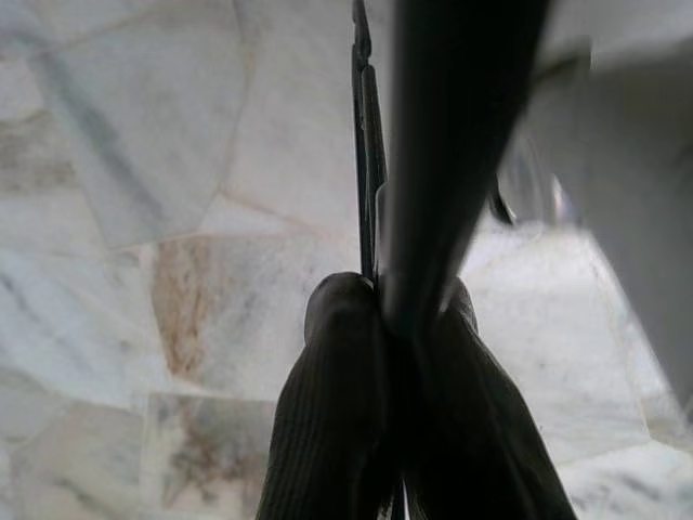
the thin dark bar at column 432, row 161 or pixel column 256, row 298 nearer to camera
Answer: The thin dark bar at column 432, row 161.
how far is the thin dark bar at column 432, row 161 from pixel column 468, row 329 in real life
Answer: 2.7 cm.
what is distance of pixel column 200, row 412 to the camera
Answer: 87.0 cm.
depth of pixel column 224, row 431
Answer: 87.7 cm.
